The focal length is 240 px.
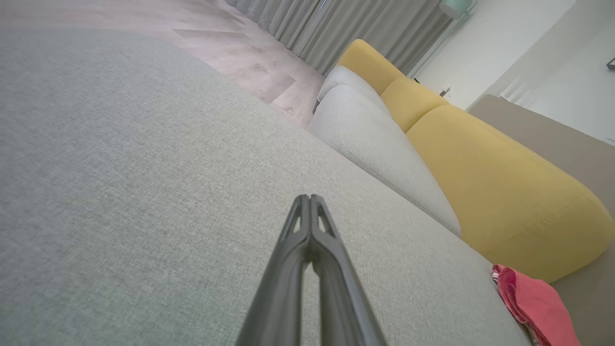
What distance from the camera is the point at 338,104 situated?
1.04 meters

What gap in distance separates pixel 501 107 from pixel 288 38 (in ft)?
9.33

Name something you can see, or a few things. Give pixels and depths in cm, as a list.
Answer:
- garment (533, 302): 39.0 cm

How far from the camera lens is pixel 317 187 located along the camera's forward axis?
0.957 ft

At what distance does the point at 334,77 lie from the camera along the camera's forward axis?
6.042ft

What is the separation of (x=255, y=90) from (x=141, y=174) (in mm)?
1430

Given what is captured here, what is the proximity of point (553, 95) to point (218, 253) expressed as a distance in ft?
7.14

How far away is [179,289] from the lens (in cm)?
13.8

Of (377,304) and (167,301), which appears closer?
(167,301)

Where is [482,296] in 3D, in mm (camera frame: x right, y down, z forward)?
(275, 178, 357)

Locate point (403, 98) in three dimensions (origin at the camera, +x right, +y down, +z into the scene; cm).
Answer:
(82.1, -72.5, 199.6)

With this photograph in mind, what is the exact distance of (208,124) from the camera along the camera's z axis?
257mm

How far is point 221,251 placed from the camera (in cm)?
16.7

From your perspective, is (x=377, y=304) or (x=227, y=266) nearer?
(x=227, y=266)

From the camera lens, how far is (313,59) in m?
3.36

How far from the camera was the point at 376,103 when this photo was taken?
5.723ft

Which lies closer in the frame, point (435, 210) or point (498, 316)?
point (498, 316)

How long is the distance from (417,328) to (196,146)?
0.28 m
